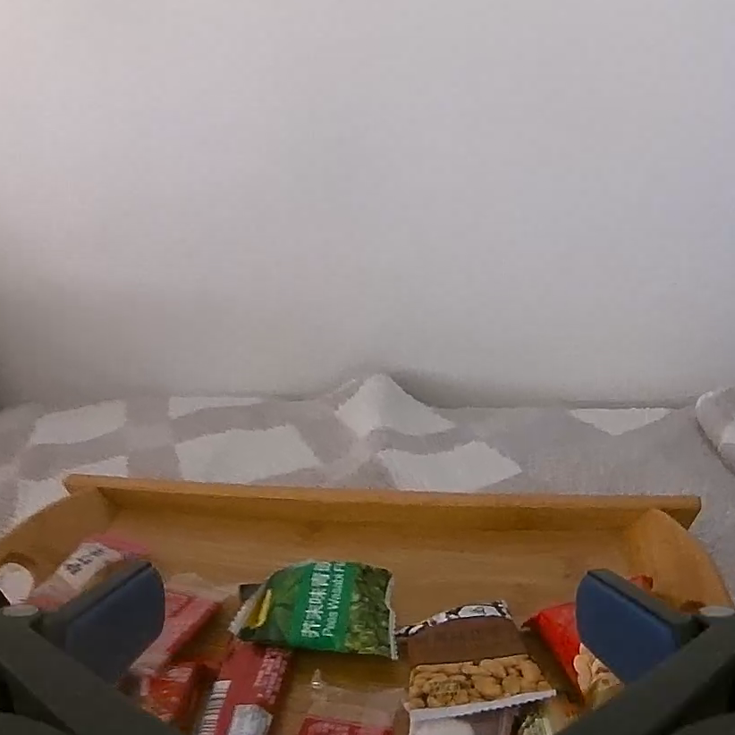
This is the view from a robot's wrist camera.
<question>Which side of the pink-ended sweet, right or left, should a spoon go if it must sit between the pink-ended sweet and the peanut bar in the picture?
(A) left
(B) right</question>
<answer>(B) right</answer>
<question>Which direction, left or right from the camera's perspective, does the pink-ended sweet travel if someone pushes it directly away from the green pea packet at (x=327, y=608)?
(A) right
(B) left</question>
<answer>(B) left</answer>
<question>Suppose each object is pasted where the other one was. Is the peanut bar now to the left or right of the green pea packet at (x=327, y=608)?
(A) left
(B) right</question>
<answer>(A) left</answer>
